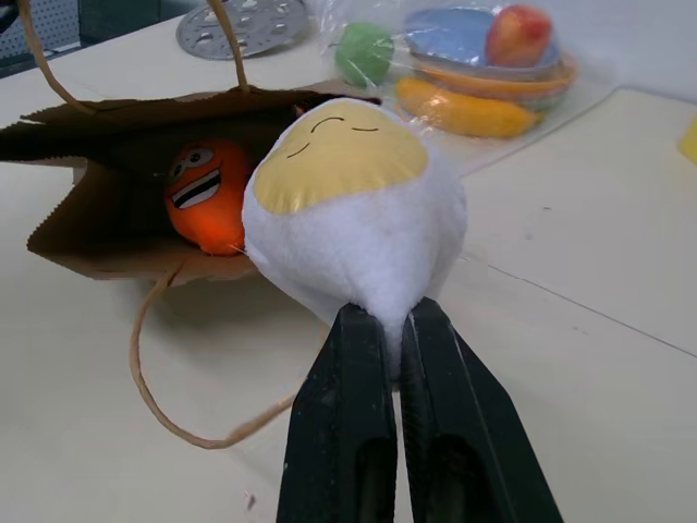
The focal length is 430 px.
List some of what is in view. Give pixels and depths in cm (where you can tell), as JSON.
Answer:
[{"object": "egg toy", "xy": [345, 165], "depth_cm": 10.8}, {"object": "orange carrot toy", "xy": [206, 190], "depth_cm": 25.7}, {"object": "paper bag", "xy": [105, 233]}]

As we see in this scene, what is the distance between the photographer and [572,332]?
29.7 centimetres

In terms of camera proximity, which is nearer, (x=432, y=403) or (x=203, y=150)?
(x=432, y=403)

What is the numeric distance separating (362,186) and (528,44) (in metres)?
0.442

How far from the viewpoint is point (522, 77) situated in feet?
1.447

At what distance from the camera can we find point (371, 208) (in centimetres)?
9.6

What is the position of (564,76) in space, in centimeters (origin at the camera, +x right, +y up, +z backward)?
(23.7, 19.7, -45.4)

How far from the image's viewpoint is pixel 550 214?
1.246 ft

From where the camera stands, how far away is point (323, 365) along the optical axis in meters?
0.073

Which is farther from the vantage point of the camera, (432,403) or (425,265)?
(425,265)

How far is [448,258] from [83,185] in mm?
243

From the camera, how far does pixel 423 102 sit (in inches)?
18.15

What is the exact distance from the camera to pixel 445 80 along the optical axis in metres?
0.445

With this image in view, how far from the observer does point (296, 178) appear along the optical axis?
11.3cm

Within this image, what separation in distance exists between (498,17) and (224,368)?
0.449 meters

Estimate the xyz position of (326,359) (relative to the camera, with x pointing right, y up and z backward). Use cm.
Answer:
(-0.3, -1.7, -7.5)

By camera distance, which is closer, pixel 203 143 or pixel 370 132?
pixel 370 132

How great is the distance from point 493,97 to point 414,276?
0.413m
